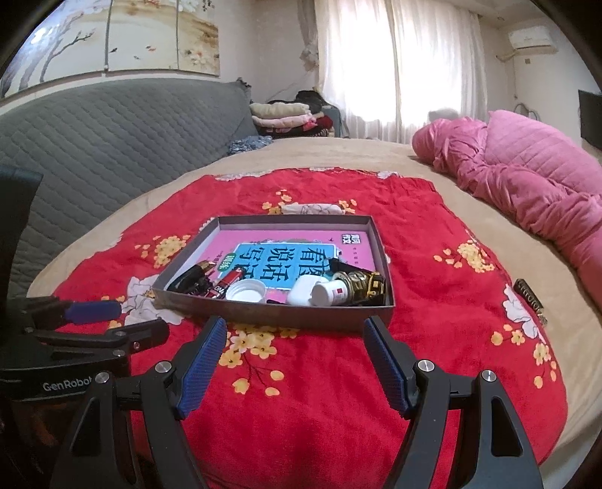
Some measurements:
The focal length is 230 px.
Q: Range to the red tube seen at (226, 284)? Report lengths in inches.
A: Approximately 11.7 in.
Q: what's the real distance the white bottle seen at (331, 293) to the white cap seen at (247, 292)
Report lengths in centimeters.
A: Approximately 11.9 cm.
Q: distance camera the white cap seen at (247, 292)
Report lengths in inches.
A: Approximately 11.5 in.
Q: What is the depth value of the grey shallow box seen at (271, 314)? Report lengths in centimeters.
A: Approximately 24.4 cm.
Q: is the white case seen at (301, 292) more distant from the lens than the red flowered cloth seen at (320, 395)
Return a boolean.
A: True
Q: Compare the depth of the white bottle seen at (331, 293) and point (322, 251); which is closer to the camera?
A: The white bottle seen at (331, 293).
